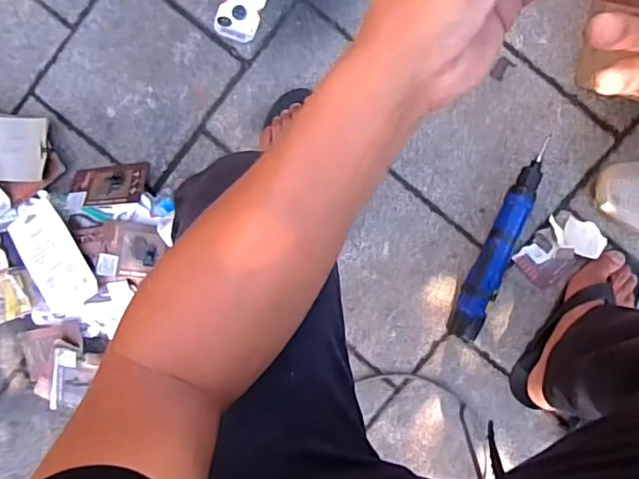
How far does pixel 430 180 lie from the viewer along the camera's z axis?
2.904ft

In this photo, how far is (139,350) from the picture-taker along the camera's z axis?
330 millimetres

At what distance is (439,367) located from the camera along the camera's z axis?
909 millimetres

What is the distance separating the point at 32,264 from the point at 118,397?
65.8 centimetres

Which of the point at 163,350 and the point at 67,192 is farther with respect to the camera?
the point at 67,192

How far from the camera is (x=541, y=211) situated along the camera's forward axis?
87.3 cm

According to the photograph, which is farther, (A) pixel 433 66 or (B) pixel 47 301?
(B) pixel 47 301

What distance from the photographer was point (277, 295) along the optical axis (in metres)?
0.345

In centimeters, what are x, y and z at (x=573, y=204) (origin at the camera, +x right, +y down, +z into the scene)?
(38.0, -5.3, 87.3)

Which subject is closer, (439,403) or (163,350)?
(163,350)

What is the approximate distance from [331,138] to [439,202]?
59.7 cm

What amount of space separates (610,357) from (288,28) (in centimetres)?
62.9

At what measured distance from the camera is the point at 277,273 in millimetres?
336

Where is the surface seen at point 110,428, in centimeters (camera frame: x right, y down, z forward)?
(-11.2, 10.1, 31.3)

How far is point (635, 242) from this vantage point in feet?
2.849

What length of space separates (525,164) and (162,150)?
55.2 cm

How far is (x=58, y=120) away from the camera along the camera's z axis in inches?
35.91

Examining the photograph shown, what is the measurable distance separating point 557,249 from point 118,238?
65.0cm

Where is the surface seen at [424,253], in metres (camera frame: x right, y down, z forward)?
(0.161, 0.022, 0.894)

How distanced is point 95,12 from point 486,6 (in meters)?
0.775

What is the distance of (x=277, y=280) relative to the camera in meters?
0.339
